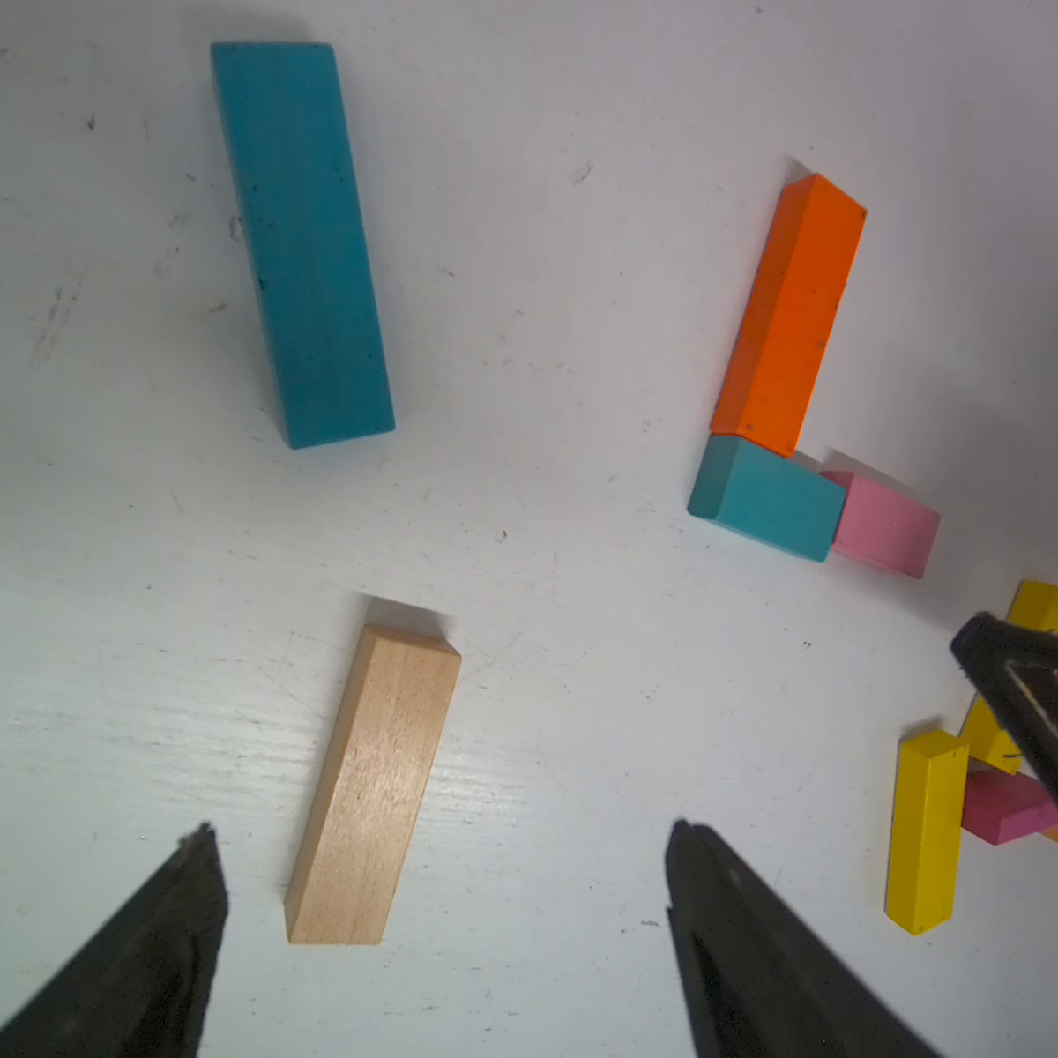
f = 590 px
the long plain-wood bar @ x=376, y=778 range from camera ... 17 cm
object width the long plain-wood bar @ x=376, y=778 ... 3 cm
